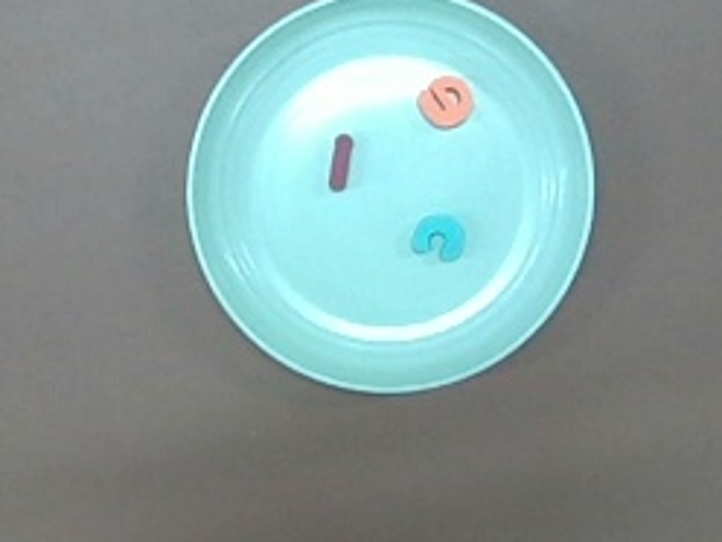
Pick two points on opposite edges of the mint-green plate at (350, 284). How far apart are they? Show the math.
Real span ≈ 19.6 cm
Edge pixels: (187, 190), (592, 190)
Apparent span = 592 − 187 = 405 px
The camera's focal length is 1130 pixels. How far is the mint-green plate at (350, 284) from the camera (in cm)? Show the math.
Distance from the camera = focal length × real span ÷ apparent span = 1130 × 19.6 ÷ 405 = 54.7 cm
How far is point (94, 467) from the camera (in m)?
0.59
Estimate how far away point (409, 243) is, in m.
0.57
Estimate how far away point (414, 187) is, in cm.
56.6
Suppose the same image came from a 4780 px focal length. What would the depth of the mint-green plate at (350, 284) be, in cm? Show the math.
Distance from the camera = focal length × real span ÷ apparent span = 4780 × 19.6 ÷ 405 = 231.3 cm
